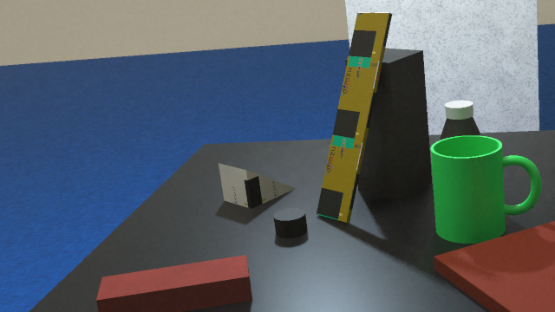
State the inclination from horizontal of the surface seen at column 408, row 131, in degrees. 90 degrees
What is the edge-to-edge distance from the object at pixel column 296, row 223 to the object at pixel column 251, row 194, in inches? 3 inches
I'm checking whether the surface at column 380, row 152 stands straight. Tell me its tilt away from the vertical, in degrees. 0 degrees
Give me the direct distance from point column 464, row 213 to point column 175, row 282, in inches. 12 inches
